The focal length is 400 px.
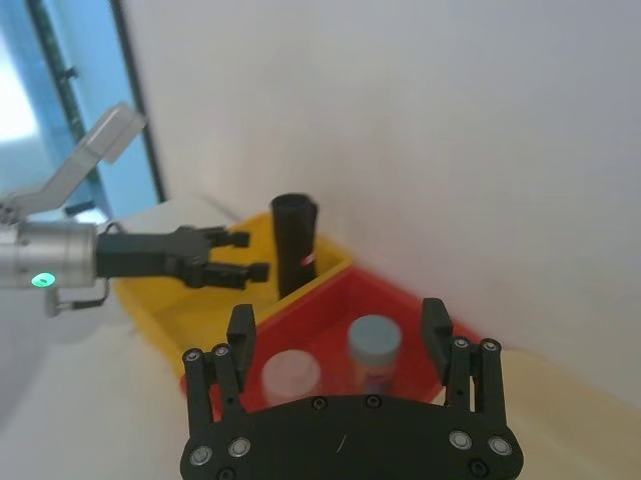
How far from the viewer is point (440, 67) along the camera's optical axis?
0.338 meters

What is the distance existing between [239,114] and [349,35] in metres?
0.251

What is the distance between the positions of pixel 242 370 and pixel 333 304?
334 millimetres

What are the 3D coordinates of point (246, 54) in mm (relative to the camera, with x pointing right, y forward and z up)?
(-101, 526, 249)

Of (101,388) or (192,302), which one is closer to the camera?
(101,388)

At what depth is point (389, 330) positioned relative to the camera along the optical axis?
0.379m

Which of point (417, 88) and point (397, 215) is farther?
point (397, 215)

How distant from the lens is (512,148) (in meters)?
0.320

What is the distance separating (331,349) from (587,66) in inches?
14.14

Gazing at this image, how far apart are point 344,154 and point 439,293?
0.193 metres

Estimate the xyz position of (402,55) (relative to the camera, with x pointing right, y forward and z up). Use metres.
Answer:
(0.073, 0.359, 0.169)

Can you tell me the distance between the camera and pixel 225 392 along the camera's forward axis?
0.446ft

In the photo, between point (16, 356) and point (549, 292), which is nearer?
point (549, 292)

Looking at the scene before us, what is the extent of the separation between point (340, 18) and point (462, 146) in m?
0.182

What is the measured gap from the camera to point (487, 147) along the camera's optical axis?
335 millimetres

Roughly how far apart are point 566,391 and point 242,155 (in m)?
0.522

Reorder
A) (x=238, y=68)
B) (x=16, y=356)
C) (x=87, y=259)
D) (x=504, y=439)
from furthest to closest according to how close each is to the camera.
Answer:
(x=238, y=68) → (x=16, y=356) → (x=87, y=259) → (x=504, y=439)

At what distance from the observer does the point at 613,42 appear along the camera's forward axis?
0.818ft

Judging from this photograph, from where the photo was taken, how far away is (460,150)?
13.93 inches

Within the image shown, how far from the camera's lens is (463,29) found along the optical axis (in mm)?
312

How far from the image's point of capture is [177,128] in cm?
77.2

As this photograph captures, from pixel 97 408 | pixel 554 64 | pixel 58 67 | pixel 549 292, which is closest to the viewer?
pixel 554 64

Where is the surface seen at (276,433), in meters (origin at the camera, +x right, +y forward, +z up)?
(-0.013, 0.108, -0.054)
